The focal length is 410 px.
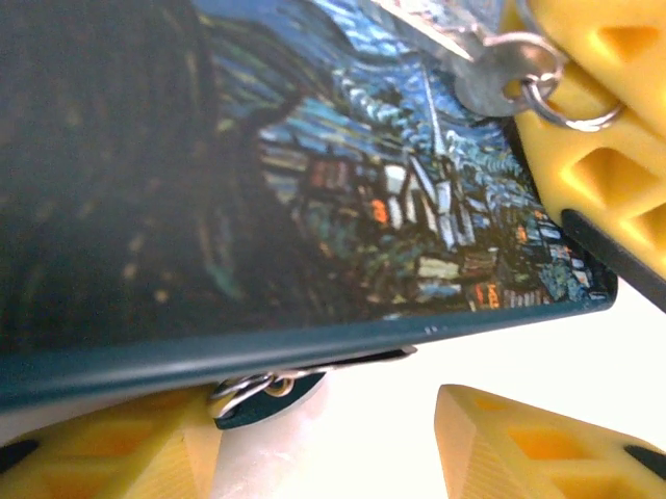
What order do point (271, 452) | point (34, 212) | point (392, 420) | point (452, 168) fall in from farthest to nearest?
1. point (392, 420)
2. point (271, 452)
3. point (452, 168)
4. point (34, 212)

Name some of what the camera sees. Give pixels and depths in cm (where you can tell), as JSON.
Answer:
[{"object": "tiny blue padlock", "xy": [264, 404]}, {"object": "painted night-sky tin", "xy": [312, 208], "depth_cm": 4.4}]

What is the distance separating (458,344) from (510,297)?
125 mm

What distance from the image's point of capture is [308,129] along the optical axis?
4.6 centimetres

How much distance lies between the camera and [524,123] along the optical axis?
0.215ft

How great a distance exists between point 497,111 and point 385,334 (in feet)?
0.13

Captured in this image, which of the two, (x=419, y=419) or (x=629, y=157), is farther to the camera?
(x=419, y=419)

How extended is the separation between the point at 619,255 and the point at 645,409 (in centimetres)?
33.9

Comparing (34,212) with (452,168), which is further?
(452,168)

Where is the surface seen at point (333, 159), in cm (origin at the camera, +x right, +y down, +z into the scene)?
(0.1, -1.1, 4.7)

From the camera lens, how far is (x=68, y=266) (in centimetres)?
3.2

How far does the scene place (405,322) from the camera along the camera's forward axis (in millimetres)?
48

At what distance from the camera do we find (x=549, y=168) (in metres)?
0.07

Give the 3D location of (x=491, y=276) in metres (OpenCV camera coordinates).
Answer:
(0.024, 0.003, 0.060)

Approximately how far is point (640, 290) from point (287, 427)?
0.299ft

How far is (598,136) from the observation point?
0.199 ft

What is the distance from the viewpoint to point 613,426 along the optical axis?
0.883 feet

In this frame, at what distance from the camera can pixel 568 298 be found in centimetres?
7.4
